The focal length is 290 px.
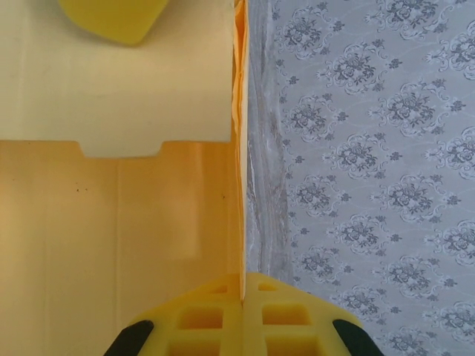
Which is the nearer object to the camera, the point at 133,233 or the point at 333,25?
the point at 133,233

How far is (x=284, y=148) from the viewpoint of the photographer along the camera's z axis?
44.7 cm

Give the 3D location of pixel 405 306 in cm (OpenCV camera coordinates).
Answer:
(24.5, 18.9, 42.1)

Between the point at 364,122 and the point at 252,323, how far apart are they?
37.9cm

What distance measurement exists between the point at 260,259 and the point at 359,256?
0.178m

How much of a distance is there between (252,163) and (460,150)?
0.837ft

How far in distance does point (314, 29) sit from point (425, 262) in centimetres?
35.3

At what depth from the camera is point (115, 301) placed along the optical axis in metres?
0.139

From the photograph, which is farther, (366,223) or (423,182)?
(366,223)

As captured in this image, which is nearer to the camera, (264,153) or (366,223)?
(264,153)

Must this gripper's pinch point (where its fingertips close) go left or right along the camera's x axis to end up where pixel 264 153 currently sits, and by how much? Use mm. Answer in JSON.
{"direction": "right", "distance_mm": 31}

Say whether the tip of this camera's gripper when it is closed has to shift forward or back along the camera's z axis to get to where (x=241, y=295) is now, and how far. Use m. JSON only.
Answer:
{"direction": "back", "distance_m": 0.019}

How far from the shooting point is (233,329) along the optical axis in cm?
6.1

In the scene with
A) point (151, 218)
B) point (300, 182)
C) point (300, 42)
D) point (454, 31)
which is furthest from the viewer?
point (300, 182)

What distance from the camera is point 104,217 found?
139mm

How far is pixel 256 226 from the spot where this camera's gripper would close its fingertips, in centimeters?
24.5

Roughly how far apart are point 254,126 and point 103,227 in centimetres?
22.6

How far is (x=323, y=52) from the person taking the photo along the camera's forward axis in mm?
387

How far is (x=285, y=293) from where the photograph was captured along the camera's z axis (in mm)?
76

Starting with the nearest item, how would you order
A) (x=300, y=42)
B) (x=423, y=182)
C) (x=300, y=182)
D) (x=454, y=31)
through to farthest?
1. (x=454, y=31)
2. (x=423, y=182)
3. (x=300, y=42)
4. (x=300, y=182)

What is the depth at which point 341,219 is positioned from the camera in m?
0.432

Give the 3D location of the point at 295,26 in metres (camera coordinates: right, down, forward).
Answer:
(0.078, -0.208, 0.394)

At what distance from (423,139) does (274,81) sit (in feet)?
0.670

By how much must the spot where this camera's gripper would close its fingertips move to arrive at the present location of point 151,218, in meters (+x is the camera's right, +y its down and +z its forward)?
(-0.043, -0.016, 0.044)

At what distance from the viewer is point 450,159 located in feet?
1.163

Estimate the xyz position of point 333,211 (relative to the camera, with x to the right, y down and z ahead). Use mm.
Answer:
(142, 49, 434)

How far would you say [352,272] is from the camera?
444mm
